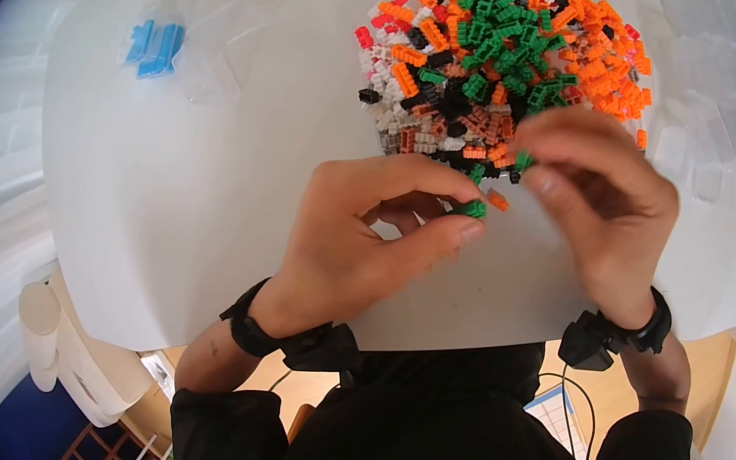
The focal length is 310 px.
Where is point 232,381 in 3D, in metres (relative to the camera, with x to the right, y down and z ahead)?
(-0.135, 0.142, 0.253)

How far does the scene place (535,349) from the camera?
1.153 feet

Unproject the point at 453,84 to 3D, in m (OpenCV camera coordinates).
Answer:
(0.048, -0.086, 0.162)

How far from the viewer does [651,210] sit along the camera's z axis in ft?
0.333

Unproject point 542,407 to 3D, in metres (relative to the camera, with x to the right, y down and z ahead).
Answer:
(0.743, 0.773, 1.021)

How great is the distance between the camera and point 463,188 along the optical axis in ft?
0.478

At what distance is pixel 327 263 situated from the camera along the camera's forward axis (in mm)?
144

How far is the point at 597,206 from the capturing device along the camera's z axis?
0.489 ft

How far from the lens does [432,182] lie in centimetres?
14.2

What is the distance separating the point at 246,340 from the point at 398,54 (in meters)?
0.203

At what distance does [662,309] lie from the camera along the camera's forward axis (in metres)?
0.132

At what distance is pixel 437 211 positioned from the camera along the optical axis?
173 mm

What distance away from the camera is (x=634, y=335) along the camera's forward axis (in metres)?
0.146

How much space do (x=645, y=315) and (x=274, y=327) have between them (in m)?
0.237
